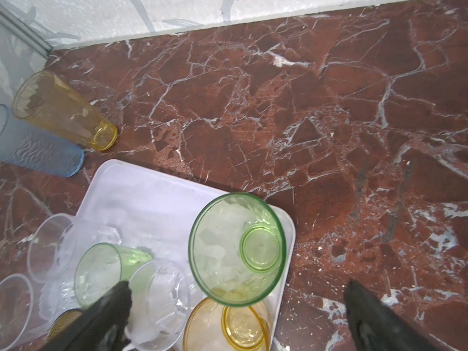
### Relative to my fingertips, how far to the side is the tray located at (138, 200) in centimetres?
left 17.7cm

### How deep is the tray located at (138, 200) relative to the fingertips, in the gripper's pointing direction in centimetres?
25.8cm

